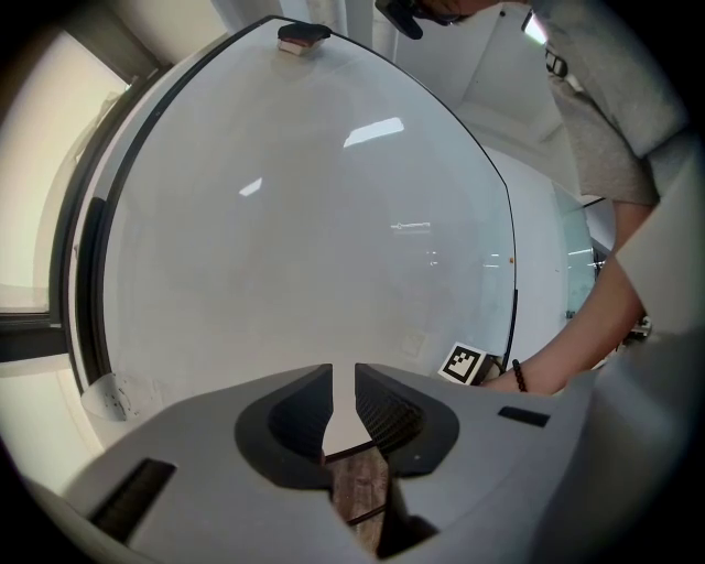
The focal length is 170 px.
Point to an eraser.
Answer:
[304, 36]

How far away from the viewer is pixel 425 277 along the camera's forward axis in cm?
26.5

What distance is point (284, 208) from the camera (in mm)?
160

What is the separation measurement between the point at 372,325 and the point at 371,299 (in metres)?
0.04

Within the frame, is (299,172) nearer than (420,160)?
Yes

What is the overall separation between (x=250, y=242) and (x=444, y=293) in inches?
12.64

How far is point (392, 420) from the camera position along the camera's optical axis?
6.6cm

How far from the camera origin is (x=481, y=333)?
0.41 meters

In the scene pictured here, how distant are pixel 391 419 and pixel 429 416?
0.03 m

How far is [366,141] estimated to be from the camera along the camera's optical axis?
206mm

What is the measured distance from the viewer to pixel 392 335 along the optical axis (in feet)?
0.76

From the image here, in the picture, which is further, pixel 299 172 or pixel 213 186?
pixel 299 172

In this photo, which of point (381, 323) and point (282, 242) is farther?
point (381, 323)

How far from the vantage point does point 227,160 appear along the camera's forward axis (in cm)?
12.7

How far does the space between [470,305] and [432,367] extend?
0.614 feet

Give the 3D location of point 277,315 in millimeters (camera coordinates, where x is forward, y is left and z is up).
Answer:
(159, 75, -35)

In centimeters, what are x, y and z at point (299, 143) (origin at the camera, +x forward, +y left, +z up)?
(16.2, 6.2, 16.6)

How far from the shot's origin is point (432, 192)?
0.28 metres
